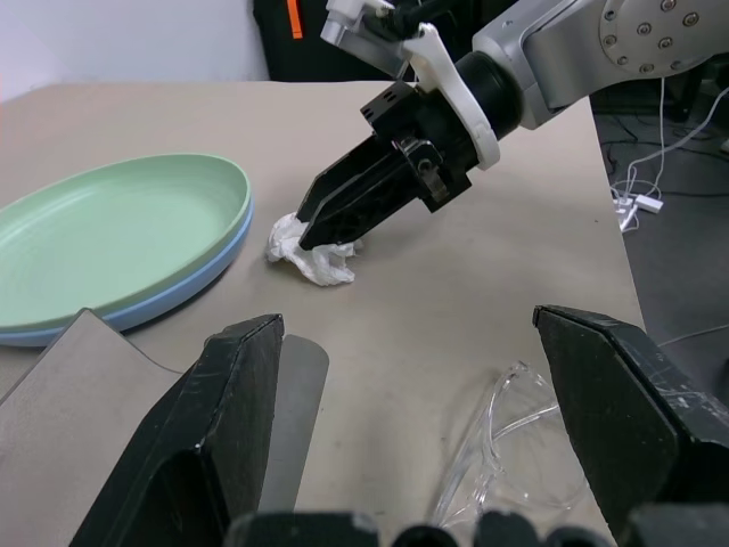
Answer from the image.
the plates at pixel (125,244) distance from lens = 28.8 centimeters.
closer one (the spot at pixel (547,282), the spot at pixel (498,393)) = The spot at pixel (498,393).
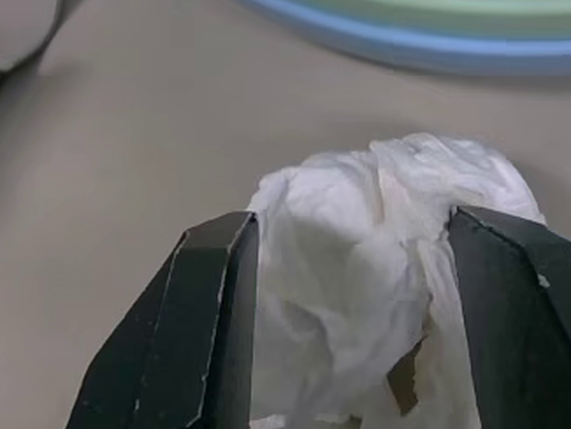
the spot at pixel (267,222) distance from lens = 10.7 centimeters.
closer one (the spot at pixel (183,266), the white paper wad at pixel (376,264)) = The spot at pixel (183,266).
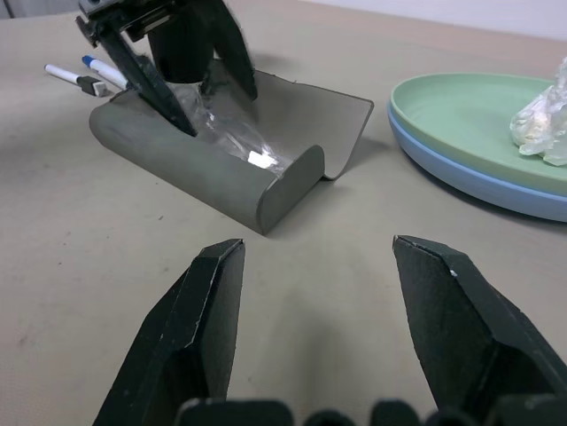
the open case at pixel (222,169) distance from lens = 17.4 centimeters.
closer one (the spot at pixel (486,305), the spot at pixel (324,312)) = The spot at pixel (486,305).
